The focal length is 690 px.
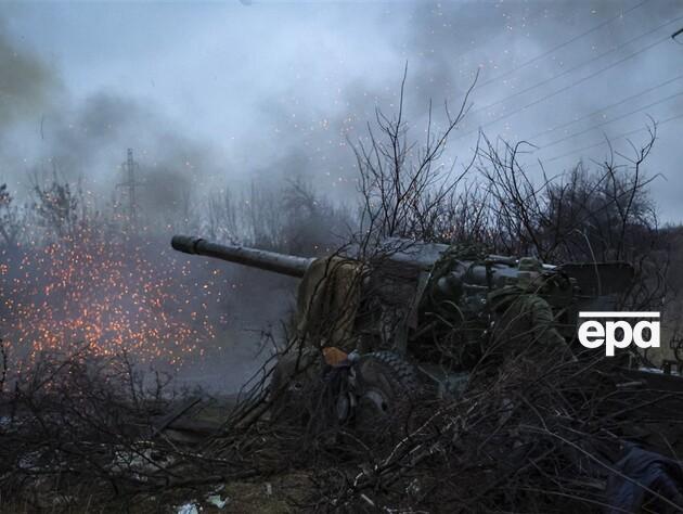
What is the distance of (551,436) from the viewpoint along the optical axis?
11.8 feet

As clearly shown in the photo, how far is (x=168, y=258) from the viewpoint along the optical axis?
85.4 ft

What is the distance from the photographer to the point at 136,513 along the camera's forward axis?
193 inches

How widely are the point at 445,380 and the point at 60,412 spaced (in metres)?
3.23

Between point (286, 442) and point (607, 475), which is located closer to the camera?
point (607, 475)

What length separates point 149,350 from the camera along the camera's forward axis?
74.1ft

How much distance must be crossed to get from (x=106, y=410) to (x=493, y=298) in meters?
3.46

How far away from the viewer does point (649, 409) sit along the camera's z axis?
4.13 m

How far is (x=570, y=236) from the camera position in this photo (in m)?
9.80

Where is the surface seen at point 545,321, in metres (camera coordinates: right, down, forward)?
(1.52, 0.48, 5.13)

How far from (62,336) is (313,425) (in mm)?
17120

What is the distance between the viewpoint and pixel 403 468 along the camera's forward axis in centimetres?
405

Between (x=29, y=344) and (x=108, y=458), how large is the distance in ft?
53.8

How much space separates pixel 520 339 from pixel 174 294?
21118 mm

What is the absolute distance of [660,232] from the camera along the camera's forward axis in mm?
13633

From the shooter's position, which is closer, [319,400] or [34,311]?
[319,400]

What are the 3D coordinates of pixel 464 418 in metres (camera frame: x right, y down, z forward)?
(0.71, 0.93, 3.96)

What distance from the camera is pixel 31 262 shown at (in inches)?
885

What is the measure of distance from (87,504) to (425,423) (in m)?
2.53

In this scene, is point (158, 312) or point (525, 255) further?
point (158, 312)

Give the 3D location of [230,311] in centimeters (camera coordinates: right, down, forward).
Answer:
(-414, 204, 2562)

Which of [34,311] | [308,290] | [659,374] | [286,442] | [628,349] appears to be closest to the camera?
[659,374]

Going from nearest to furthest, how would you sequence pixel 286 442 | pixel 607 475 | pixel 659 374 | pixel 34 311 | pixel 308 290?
pixel 607 475 → pixel 659 374 → pixel 286 442 → pixel 308 290 → pixel 34 311
